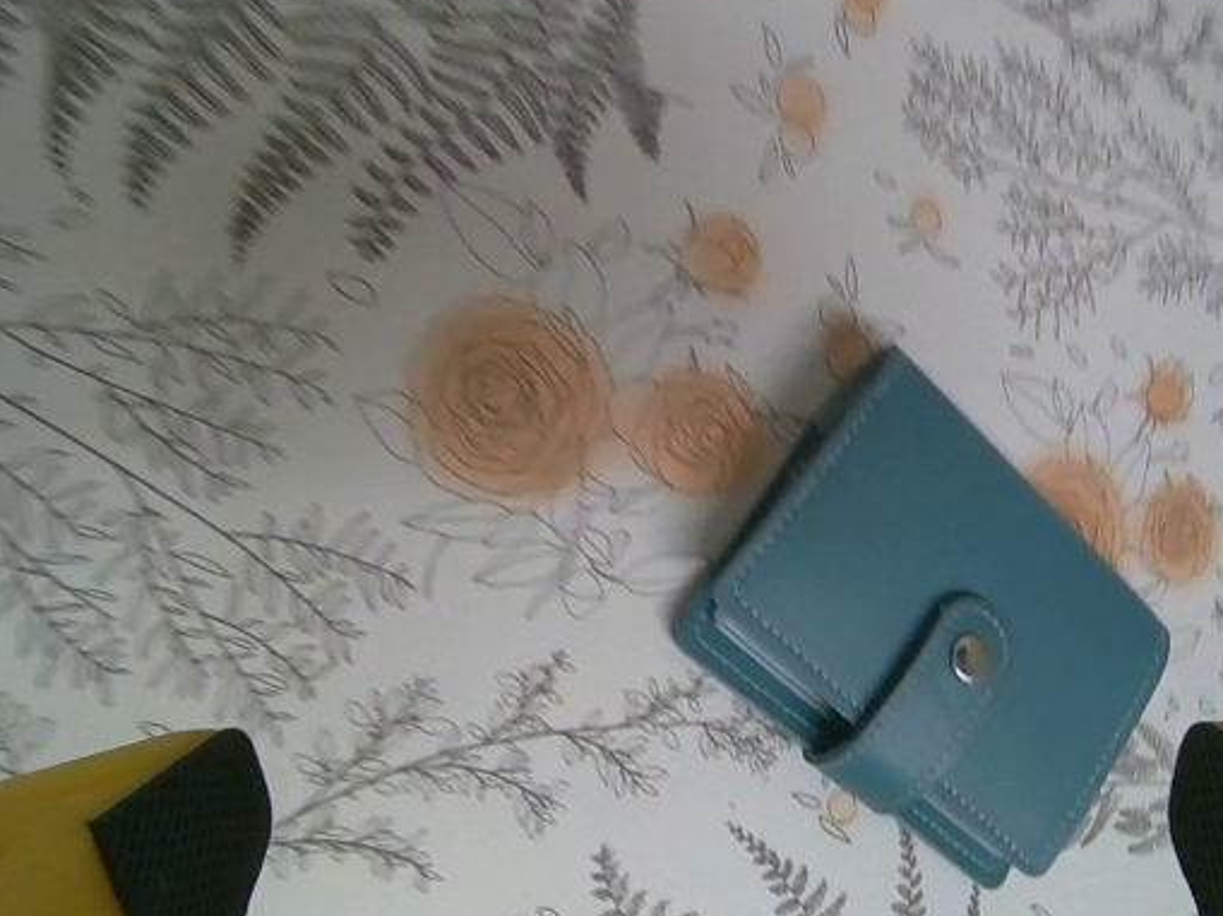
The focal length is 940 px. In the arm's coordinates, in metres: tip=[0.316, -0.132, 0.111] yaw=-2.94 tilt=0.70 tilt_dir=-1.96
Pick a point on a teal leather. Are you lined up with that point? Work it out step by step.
Teal leather: at (895, 539)
Where the gripper would land if lowered vertically: (499, 659)
Error right in the picture ≈ 0.078 m
Error up in the picture ≈ 0.022 m
Picture right, in the arm's axes = (cos(yaw), sin(yaw)) = (cos(-2.94), sin(-2.94)) = (-0.980, -0.200)
Picture up, in the arm's axes = (-sin(yaw), cos(yaw)) = (0.200, -0.980)
Move = error right × picture right + error up × picture up = 0.078 × (-0.980, -0.200) + 0.022 × (0.200, -0.980) = (-0.072, -0.037) m
New position = tip + move = (0.316, -0.132) + (-0.072, -0.037) = (0.244, -0.169) m
Length of the move = √((-0.072)² + (-0.037)²) = 0.081 m
Lined up (within 0.02 m)? 0.081 ≥ 0.02, so no
